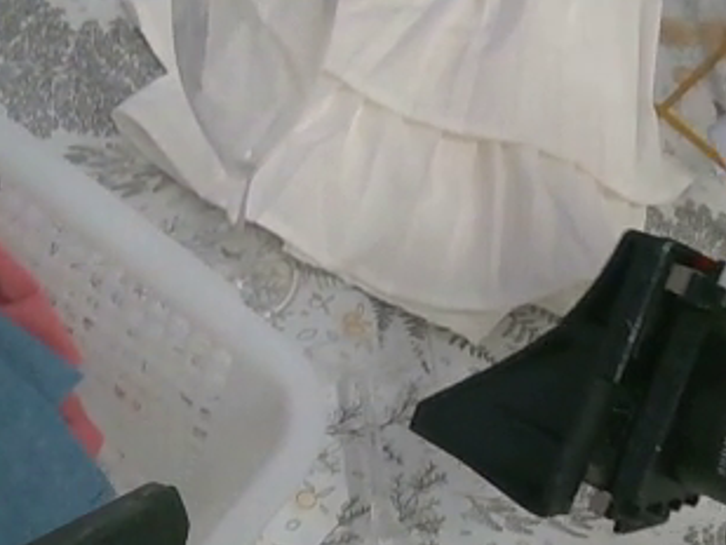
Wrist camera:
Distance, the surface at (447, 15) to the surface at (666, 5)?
about 20.1 centimetres

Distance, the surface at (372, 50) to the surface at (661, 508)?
about 30.6 centimetres

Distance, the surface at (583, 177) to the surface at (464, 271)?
about 8.7 centimetres

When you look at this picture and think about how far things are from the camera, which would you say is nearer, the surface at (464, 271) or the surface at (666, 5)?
the surface at (464, 271)

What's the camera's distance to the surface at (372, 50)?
about 51.4 centimetres

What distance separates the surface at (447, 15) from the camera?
about 53.7 centimetres

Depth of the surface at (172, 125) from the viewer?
about 49.8 centimetres

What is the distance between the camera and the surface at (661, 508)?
about 30.5 centimetres

